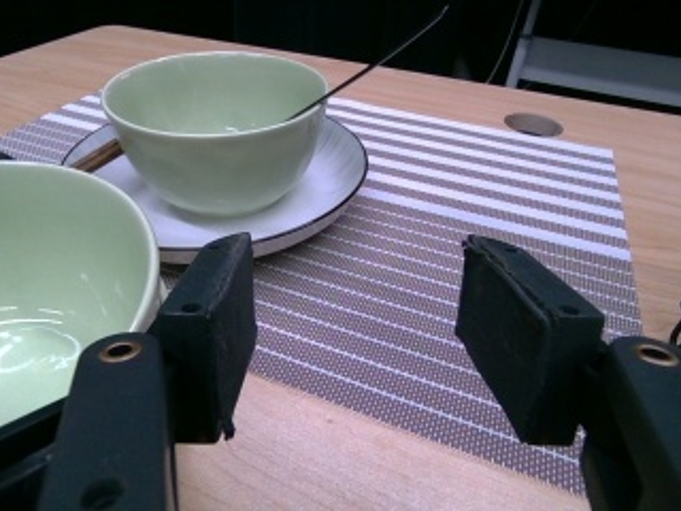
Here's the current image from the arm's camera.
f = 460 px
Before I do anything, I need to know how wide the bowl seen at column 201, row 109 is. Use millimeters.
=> 97
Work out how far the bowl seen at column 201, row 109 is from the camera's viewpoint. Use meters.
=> 0.303
